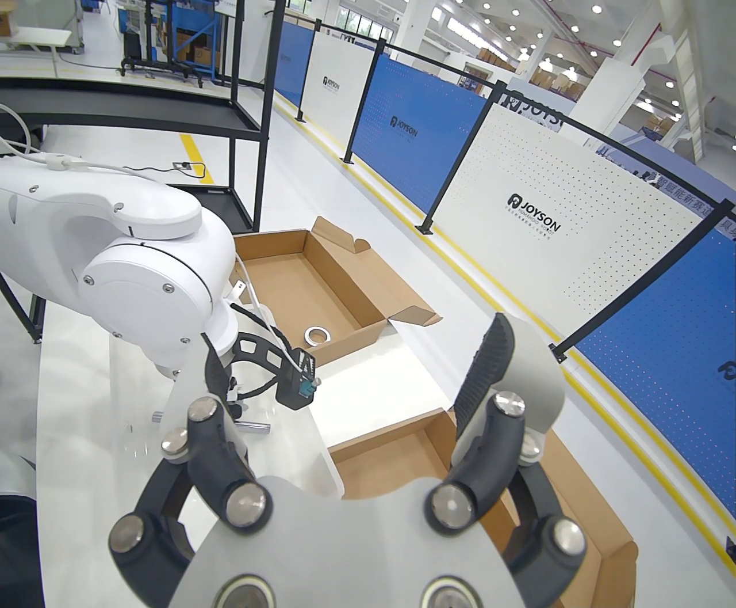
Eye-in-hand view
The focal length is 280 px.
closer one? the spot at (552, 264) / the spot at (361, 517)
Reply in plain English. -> Closer: the spot at (361, 517)
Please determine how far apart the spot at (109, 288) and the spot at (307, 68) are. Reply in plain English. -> Approximately 401.1 cm.
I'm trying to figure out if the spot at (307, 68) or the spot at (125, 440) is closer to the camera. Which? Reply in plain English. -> It's the spot at (125, 440).
